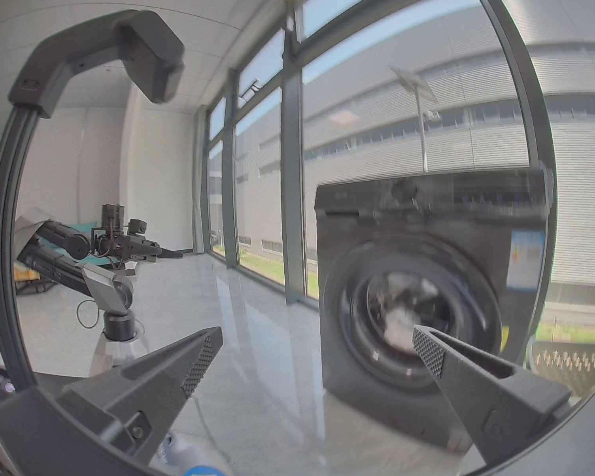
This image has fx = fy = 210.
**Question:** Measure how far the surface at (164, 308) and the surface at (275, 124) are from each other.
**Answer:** 1.96m

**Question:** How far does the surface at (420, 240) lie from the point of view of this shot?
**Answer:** 0.41m

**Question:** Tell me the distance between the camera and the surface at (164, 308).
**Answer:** 1.59m

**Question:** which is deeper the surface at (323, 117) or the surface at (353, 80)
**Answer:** the surface at (323, 117)

